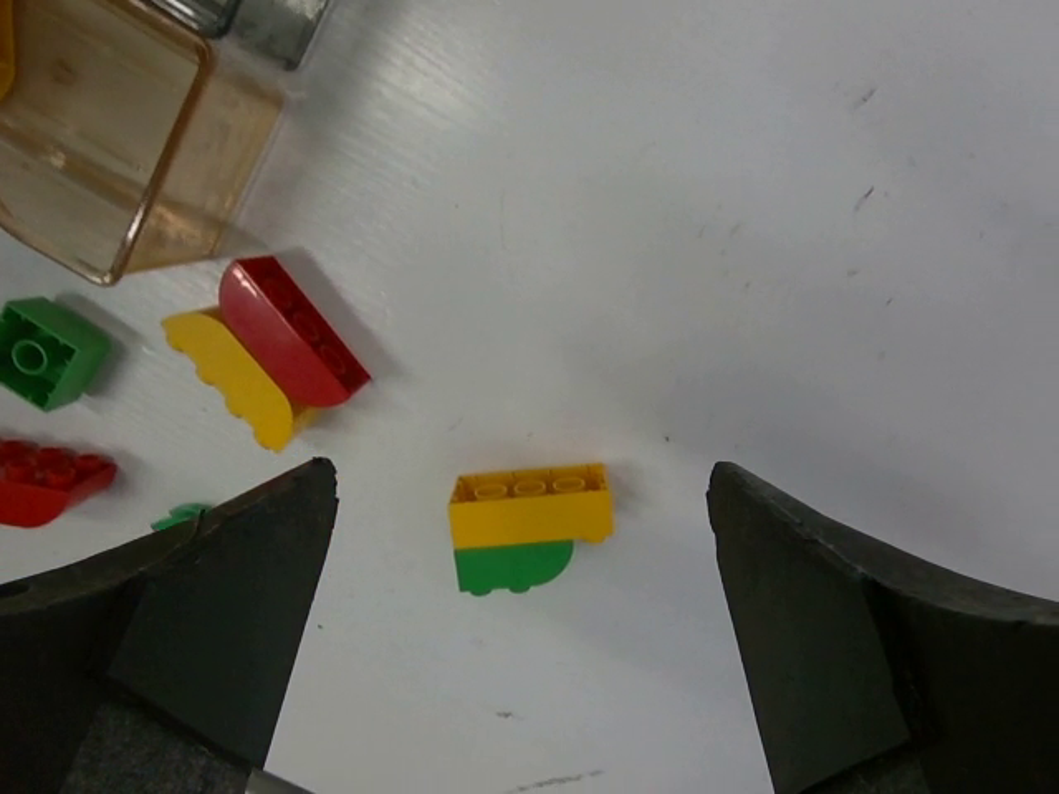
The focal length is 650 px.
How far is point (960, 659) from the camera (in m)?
0.058
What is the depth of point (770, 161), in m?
0.250
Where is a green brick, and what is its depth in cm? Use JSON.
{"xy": [50, 351], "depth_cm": 24.9}
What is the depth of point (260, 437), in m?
0.247
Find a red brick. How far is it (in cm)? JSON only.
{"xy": [50, 480], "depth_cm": 25.7}
